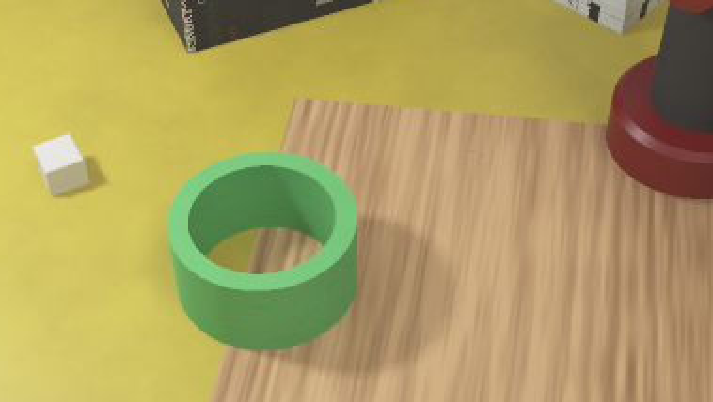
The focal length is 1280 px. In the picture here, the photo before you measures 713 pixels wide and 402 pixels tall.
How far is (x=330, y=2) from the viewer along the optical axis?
2.749 ft

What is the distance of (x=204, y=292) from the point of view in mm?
633

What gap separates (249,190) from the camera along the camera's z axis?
0.691 m

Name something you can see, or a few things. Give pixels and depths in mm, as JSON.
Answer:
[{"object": "block", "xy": [61, 164], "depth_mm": 722}]

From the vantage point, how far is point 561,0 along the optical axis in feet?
2.770

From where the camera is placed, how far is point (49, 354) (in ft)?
2.143

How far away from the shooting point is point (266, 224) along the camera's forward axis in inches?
28.02
